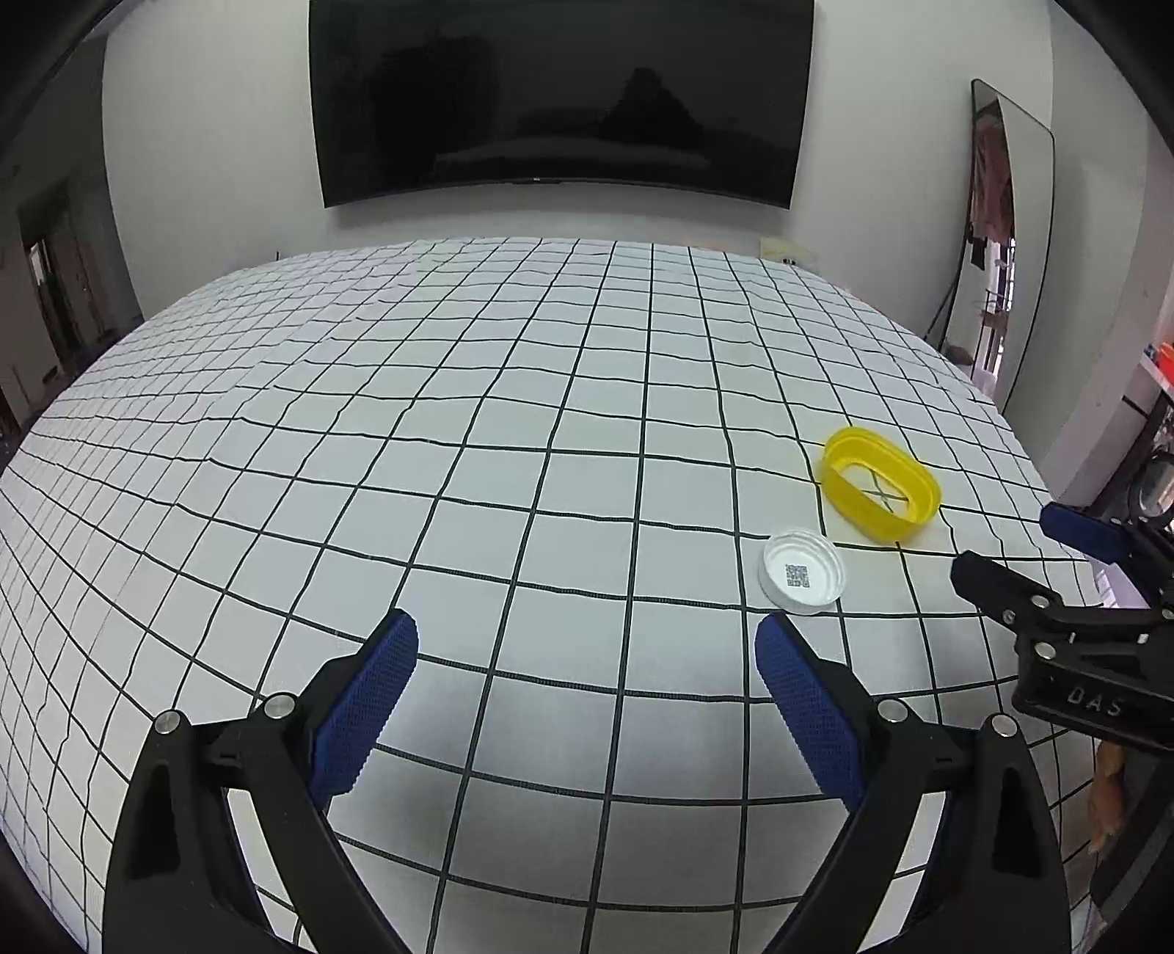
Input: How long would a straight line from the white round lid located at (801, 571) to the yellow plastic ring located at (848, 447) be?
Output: About 9.4 cm, straight-line.
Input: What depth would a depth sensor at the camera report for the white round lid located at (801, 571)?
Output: Somewhere near 18.0 cm.
